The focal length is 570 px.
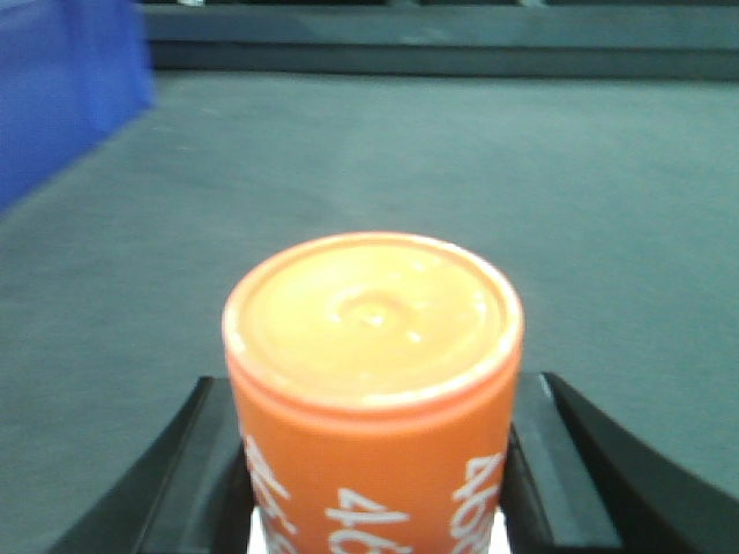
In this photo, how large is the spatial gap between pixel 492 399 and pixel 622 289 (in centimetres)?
34.9

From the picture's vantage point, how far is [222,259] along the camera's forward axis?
1.389 feet

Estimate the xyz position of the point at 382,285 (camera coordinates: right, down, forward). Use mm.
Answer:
(2, 4, 91)

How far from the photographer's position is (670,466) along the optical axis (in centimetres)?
7.7

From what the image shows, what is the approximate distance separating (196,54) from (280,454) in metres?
0.875

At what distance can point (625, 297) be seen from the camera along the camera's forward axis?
0.380 m

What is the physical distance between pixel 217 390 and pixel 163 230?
39.1cm

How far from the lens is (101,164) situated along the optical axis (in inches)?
22.43

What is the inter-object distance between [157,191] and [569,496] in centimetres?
50.2

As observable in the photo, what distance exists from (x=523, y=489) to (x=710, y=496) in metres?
0.022

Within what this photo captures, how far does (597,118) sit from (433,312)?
64.5 cm

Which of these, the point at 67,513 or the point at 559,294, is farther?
the point at 559,294

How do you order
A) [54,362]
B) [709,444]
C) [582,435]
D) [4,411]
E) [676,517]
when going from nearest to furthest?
[676,517]
[582,435]
[709,444]
[4,411]
[54,362]

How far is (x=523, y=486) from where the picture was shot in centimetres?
7.9

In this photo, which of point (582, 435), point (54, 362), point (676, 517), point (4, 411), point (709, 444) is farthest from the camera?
point (54, 362)

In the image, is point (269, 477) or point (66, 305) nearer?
point (269, 477)

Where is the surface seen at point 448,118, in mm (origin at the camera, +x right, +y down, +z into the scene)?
(91, -163, 665)

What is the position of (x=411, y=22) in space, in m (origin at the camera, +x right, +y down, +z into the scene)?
(0.056, -0.322, 0.784)

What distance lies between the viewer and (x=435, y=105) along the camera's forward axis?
0.705 metres

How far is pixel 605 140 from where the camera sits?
0.601 metres

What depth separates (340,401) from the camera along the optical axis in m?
0.069

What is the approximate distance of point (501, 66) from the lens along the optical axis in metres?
0.788

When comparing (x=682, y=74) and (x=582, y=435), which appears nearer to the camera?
(x=582, y=435)
